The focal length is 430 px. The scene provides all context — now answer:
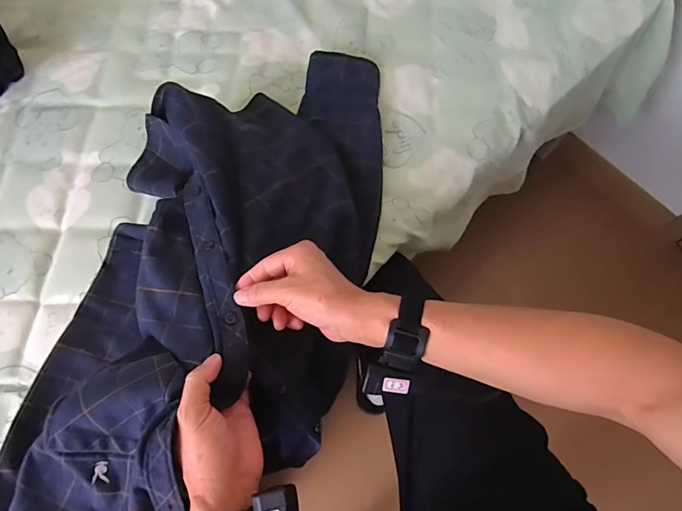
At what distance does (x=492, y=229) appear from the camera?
1.61 meters

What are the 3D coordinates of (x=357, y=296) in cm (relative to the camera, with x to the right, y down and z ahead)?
(1.6, 3.9, 40.1)

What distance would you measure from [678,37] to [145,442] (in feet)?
3.81

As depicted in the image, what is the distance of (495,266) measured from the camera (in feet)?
5.48

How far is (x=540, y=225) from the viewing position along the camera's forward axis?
1.51 m

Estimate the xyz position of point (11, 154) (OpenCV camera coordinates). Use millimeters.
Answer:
(-490, -149, 649)

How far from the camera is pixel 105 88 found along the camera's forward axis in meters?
0.70

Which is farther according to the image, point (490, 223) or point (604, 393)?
point (490, 223)

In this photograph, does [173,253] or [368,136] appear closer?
[173,253]

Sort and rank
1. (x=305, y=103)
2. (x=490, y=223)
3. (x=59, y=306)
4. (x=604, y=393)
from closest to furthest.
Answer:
(x=604, y=393)
(x=59, y=306)
(x=305, y=103)
(x=490, y=223)

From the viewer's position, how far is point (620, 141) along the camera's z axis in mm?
1163

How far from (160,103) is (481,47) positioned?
496mm

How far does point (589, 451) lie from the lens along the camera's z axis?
65.5 cm

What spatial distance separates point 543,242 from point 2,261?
151.2cm

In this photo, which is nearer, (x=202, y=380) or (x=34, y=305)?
(x=202, y=380)

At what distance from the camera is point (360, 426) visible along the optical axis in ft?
3.33

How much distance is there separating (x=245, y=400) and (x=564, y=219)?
133.5cm

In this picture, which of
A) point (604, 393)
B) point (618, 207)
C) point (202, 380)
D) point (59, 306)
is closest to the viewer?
point (604, 393)

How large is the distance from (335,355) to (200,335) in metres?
0.17

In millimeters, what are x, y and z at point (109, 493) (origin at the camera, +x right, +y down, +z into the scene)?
(-222, 228, 401)

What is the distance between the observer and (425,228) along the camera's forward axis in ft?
2.04

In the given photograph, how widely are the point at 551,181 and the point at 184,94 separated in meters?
1.22

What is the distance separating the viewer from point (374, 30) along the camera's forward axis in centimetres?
73.9
